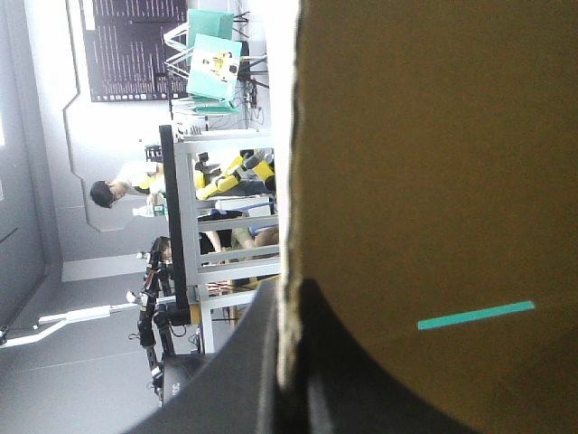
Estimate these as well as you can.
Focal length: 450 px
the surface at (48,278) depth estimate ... 5.58 m
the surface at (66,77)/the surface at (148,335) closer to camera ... The surface at (148,335)
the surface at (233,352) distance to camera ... 0.08 m
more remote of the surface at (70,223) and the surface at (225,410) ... The surface at (70,223)
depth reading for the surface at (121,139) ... 5.59 m
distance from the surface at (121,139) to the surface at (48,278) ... 1.94 m
